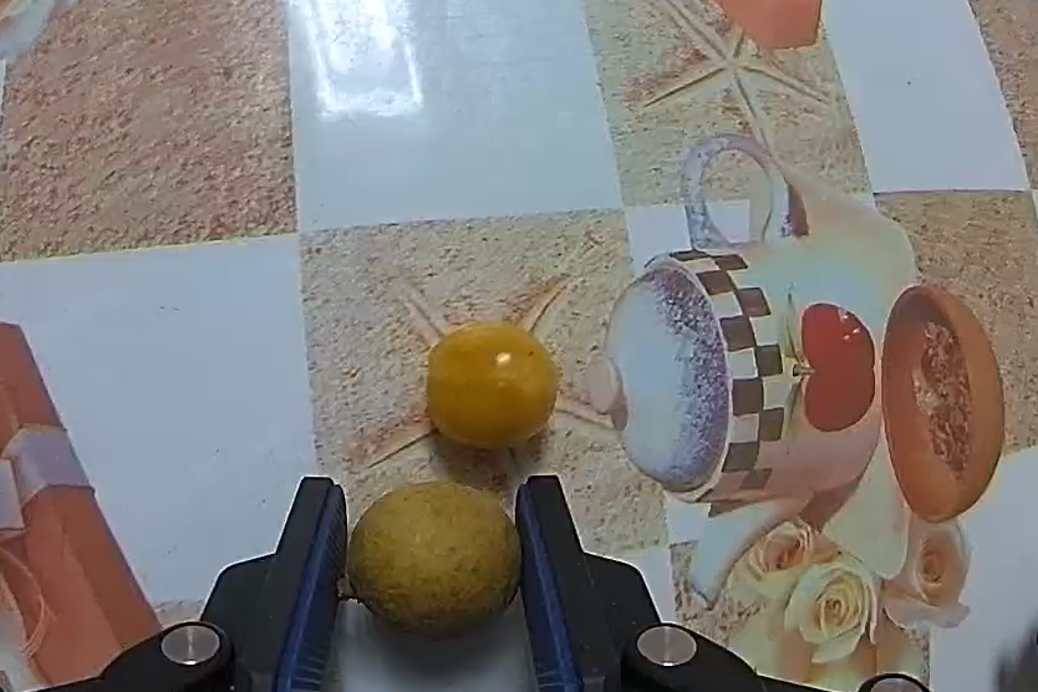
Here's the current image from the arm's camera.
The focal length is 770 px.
| Euclidean the yellow tomato at <488, 397>–the dull green fruit at <433, 554> (cm) | 3 |
| the yellow tomato at <488, 397> width (cm) | 2 |
| lens-to-dull green fruit at <433, 554> distance (cm) | 10 |
